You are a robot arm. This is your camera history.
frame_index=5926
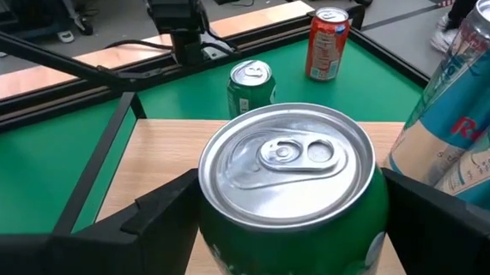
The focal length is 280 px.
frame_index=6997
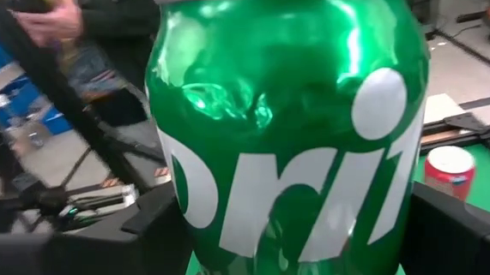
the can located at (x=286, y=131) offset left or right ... left by 6 mm
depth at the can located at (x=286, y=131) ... 52 mm
